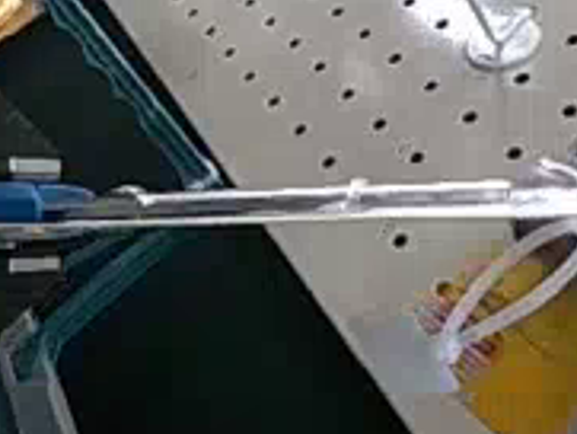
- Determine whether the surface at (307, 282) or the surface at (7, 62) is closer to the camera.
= surface at (307, 282)
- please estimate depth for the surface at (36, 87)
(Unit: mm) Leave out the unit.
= 495
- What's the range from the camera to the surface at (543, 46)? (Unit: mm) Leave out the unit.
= 297
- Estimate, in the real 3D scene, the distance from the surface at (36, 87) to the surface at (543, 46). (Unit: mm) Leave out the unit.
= 349
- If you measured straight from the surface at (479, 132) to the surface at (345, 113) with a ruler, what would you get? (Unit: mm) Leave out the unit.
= 68
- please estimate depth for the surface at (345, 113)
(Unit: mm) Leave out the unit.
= 326
